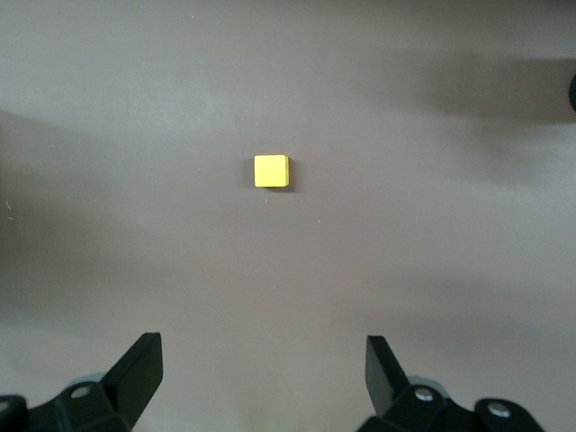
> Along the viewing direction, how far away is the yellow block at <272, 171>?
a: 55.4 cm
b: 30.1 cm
a
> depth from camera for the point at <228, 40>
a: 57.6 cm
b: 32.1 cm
a
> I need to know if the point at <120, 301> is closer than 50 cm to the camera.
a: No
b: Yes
a
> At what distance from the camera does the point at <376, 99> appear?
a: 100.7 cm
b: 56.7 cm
b
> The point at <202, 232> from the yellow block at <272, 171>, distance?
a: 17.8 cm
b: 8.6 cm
a
